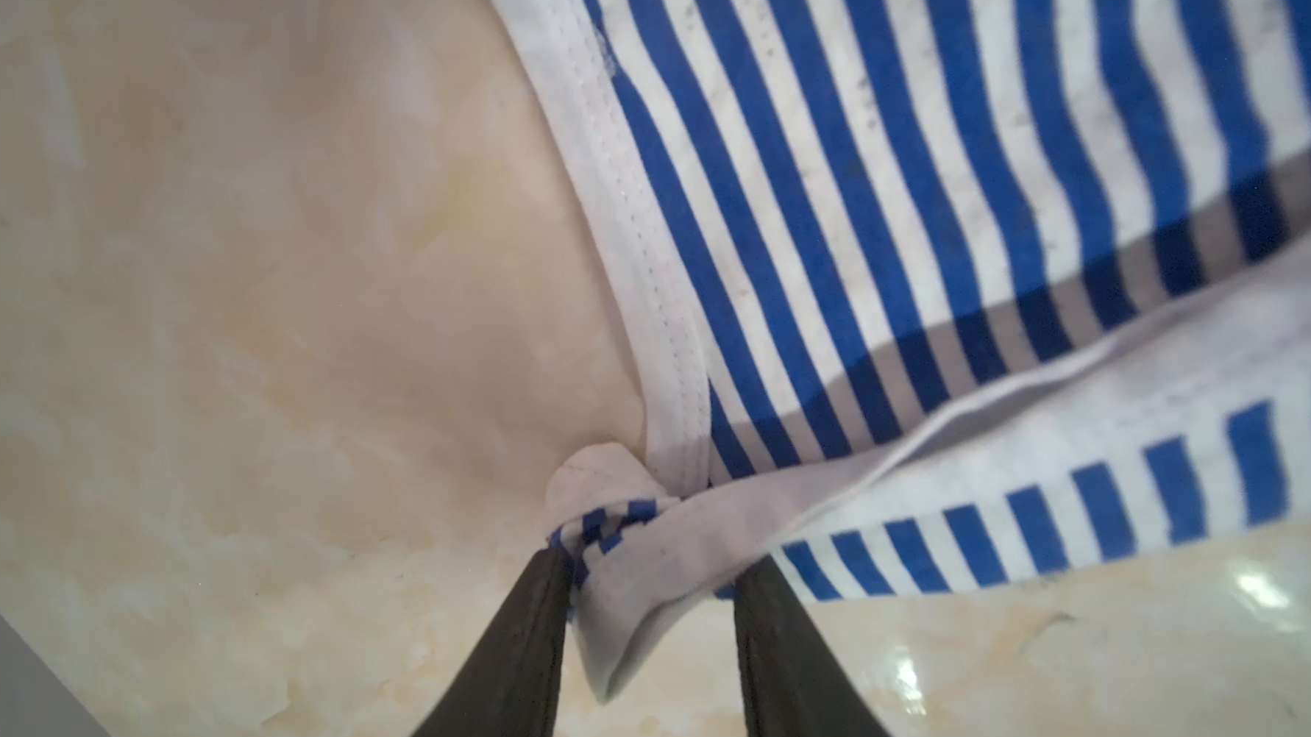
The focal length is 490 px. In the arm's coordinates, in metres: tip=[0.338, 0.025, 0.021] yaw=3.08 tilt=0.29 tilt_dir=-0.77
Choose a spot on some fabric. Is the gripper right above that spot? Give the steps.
Fabric: at (938, 118)
Going straight down, the gripper lands at: (652, 533)
Gap right in the image ≈ 0.043 m
Gap up in the image ≈ 0.079 m
Image right, in the arm's axes = (cos(yaw), sin(yaw)) = (cos(3.08), sin(3.08)) = (-0.998, 0.062)
Image up, in the arm's axes = (-sin(yaw), cos(yaw)) = (-0.062, -0.998)
Move = gap right × image right + gap up × image up = 0.043 × (-0.998, 0.062) + 0.079 × (-0.062, -0.998) = (-0.048, -0.076) m
New position = tip + move = (0.338, 0.025) + (-0.048, -0.076) = (0.290, -0.051) m
Length of the move = √((-0.048)² + (-0.076)²) = 0.090 m
Lined up (within 0.02 m)? 0.090 ≥ 0.02, so no
